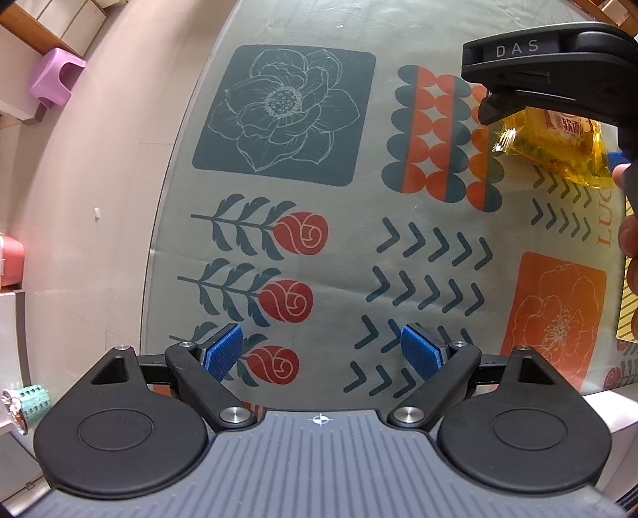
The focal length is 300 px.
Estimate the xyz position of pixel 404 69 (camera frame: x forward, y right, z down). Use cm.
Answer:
(16.3, 5.4, -12.4)

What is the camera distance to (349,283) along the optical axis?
0.160 metres

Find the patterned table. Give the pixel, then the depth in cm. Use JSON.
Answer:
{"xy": [279, 247], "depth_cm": 16.3}

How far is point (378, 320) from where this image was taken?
15.9 centimetres

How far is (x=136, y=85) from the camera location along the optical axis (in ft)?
3.245

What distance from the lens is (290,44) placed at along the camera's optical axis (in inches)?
6.58

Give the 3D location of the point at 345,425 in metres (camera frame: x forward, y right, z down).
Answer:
(0.058, 0.005, 0.037)

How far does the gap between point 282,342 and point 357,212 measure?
0.274 feet

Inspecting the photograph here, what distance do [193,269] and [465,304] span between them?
160 millimetres

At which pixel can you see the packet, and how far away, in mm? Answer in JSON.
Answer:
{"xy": [554, 148], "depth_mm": 132}

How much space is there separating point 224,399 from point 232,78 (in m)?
0.190

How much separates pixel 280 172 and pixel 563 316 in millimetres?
212

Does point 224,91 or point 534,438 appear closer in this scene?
point 534,438

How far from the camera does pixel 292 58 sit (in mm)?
167

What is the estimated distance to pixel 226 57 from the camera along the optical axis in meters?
0.169

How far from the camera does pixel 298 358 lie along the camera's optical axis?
0.526 ft

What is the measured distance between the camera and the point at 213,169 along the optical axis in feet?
0.544

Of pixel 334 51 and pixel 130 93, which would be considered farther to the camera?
pixel 130 93

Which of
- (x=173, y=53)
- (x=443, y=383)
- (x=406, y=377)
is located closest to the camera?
(x=443, y=383)
